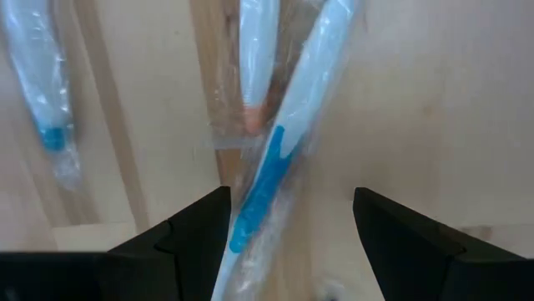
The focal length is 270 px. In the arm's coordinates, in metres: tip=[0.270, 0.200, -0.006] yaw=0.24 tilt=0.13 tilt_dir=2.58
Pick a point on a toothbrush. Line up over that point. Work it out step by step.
Toothbrush: pixel (260, 55)
Where the gripper would land: (292, 192)
Offset right in the picture ≈ -0.012 m
Offset up in the picture ≈ 0.053 m
Picture right, in the arm's axes = (cos(yaw), sin(yaw)) = (cos(0.24), sin(0.24)) = (0.971, 0.238)
Picture up, in the arm's axes = (-sin(yaw), cos(yaw)) = (-0.238, 0.971)
Move = offset right × picture right + offset up × picture up = -0.012 × (0.971, 0.238) + 0.053 × (-0.238, 0.971) = (-0.024, 0.049) m
Target = tip + move = (0.270, 0.200) + (-0.024, 0.049) = (0.246, 0.249) m
Distance to move = √((-0.024)² + 0.049²) = 0.055 m
Lined up before the move (within 0.02 m)? 0.055 ≥ 0.02, so no
